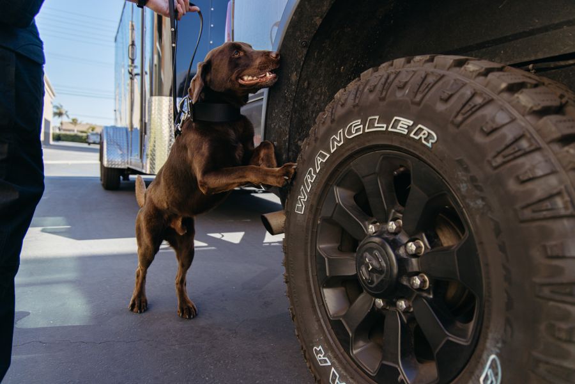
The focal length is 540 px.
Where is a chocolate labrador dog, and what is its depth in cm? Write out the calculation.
Location: (206, 163)
Edge pixels: (140, 311), (255, 52)
Apparent size = √((255 − 140)² + (311 − 52)²) = 283 px
Physical size ≈ 88.0 cm
Distance = focal length × physical size / apparent size = 540 × 88.0 / 283 = 167.9 cm
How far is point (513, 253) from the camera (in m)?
0.89
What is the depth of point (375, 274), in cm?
109.0
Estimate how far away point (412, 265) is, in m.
1.05
